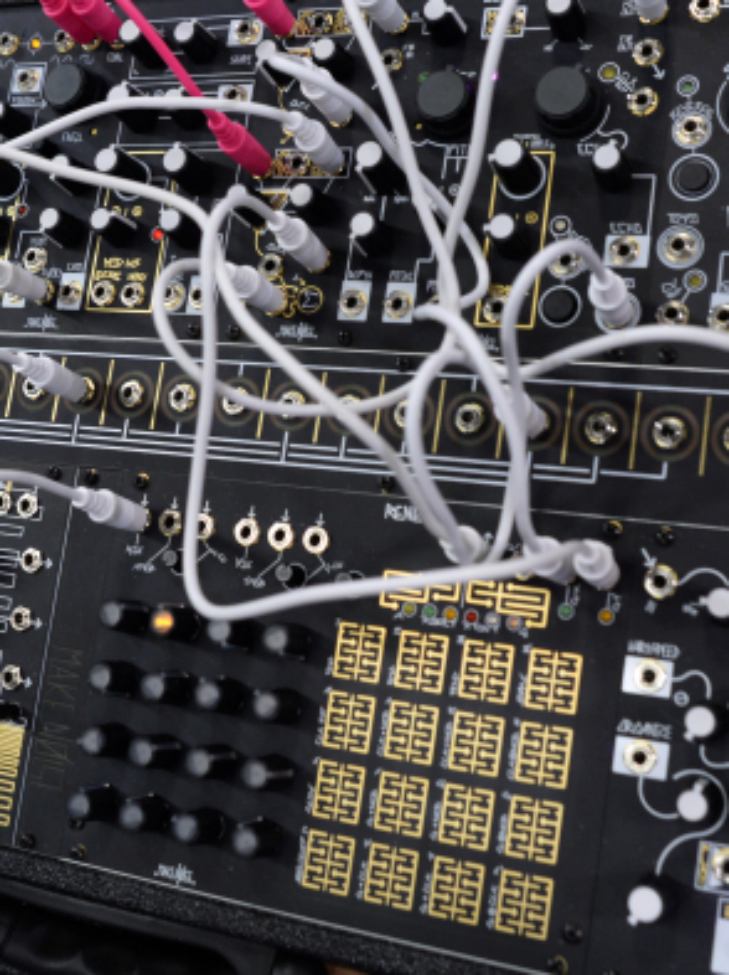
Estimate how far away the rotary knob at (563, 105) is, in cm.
38.2
